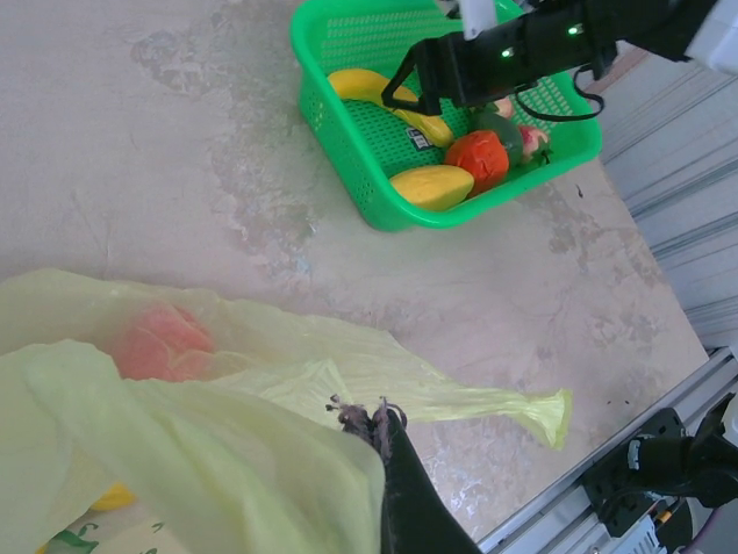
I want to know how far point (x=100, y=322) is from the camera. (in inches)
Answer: About 12.8 in.
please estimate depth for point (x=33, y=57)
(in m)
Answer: About 0.398 m.
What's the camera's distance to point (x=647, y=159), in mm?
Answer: About 743 mm.
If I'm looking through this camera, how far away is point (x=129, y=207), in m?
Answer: About 0.389 m.
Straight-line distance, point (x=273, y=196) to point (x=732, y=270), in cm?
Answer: About 69.2 cm.
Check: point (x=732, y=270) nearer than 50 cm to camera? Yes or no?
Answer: No.
